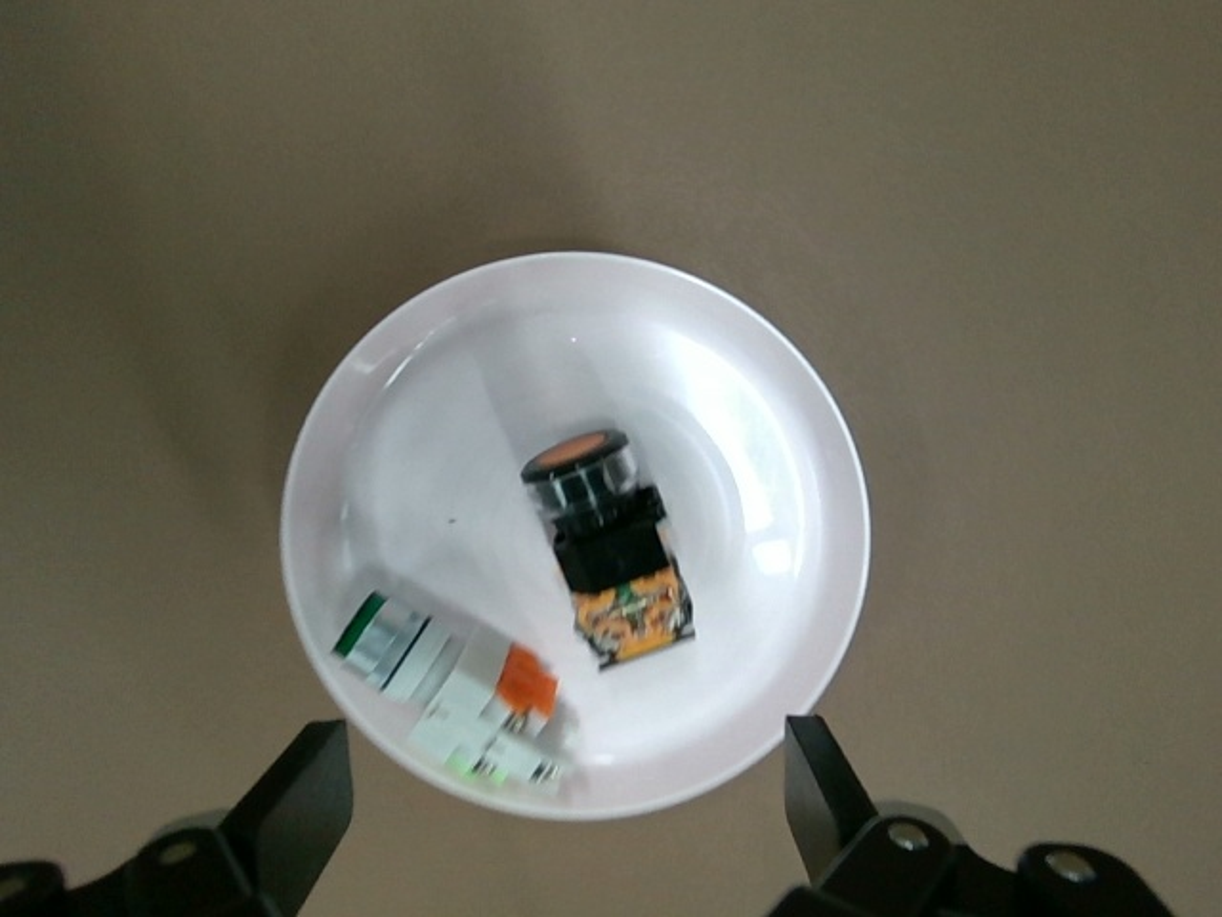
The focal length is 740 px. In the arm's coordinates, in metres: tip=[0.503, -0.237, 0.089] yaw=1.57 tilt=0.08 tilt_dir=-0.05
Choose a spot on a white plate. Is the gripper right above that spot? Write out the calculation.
White plate: pixel (520, 354)
Going straight down, the gripper lands at: (578, 619)
Error right in the image: about -0.017 m
Error up in the image: about 0.079 m
Image right, in the arm's axes = (cos(yaw), sin(yaw)) = (cos(1.57), sin(1.57)) = (0.001, 1.000)
Image up, in the arm's axes = (-sin(yaw), cos(yaw)) = (-1.000, 0.001)
Move = error right * image right + error up * image up = -0.017 * (0.001, 1.000) + 0.079 * (-1.000, 0.001) = (-0.079, -0.017) m
Goal = tip + move = (0.503, -0.237) + (-0.079, -0.017) = (0.424, -0.254) m
Distance to move = sqrt((-0.079)^2 + (-0.017)^2) = 0.081 m
Lined up (within 0.02 m)? 0.081 >= 0.02, so no
